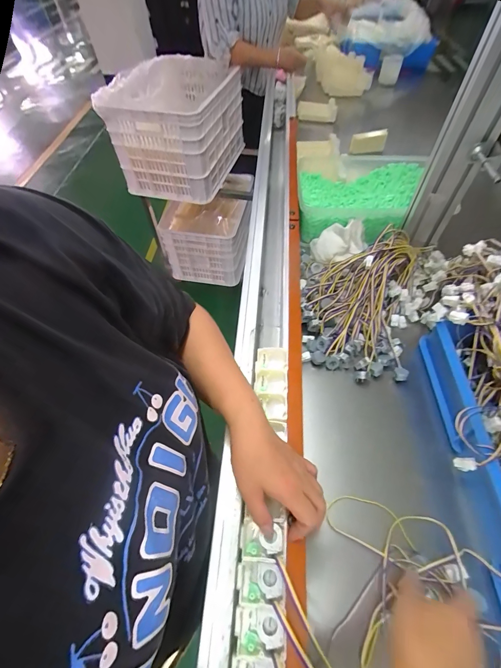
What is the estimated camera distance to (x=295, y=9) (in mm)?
1345

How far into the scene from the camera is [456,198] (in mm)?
611

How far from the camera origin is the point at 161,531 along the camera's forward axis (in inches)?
9.09

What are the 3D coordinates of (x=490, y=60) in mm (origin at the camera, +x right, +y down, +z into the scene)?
(339, -387, 433)

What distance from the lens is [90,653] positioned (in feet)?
0.542

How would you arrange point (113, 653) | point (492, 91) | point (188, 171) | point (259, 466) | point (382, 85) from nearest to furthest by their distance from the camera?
point (113, 653)
point (259, 466)
point (492, 91)
point (188, 171)
point (382, 85)

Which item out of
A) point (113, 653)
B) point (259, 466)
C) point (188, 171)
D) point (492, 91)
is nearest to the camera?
point (113, 653)

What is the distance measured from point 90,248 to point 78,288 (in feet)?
0.103

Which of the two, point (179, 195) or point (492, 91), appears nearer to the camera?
point (492, 91)

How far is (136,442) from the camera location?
235 millimetres

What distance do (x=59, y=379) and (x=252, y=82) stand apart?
1662 mm

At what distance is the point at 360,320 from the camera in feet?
2.033

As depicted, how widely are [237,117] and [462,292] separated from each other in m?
1.275

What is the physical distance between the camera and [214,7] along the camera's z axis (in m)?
1.092

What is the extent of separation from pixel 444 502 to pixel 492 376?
0.740ft

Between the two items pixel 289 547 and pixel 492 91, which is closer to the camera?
pixel 289 547

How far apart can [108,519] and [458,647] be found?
0.318 m

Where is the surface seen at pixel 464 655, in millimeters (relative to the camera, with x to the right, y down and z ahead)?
(185, 277, 264)

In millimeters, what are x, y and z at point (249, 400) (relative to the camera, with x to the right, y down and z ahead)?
(-1, 73, 337)

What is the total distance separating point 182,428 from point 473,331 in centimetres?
48.3

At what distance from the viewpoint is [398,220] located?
70.4 centimetres

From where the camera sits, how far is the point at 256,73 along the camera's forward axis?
1.275 metres

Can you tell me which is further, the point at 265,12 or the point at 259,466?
the point at 265,12
